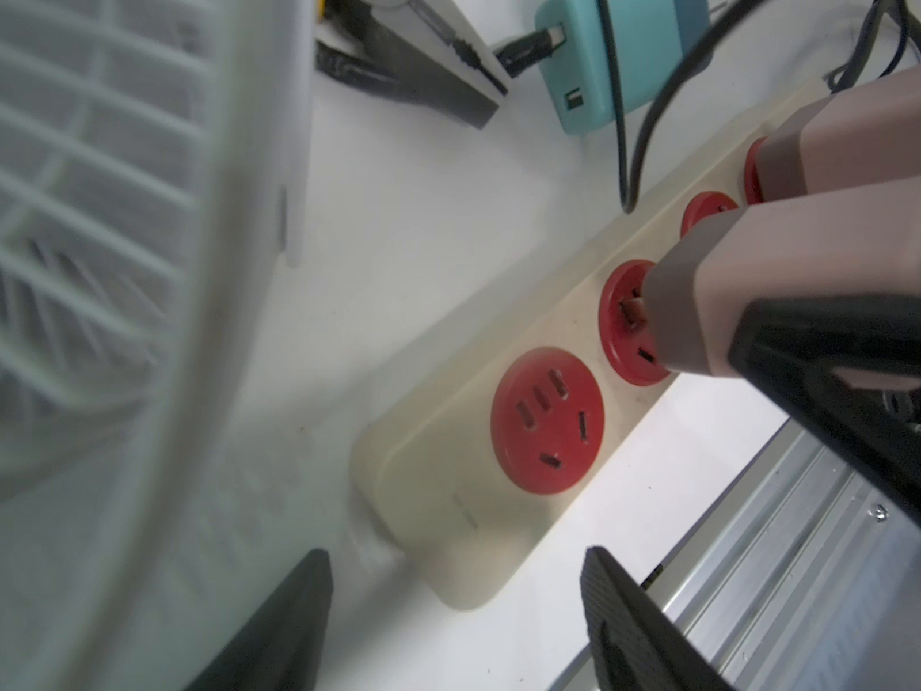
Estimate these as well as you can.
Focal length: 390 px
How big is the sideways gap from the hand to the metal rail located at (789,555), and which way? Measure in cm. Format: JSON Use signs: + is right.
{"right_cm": 17.3}
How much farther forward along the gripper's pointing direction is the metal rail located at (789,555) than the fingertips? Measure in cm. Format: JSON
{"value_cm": 6.9}
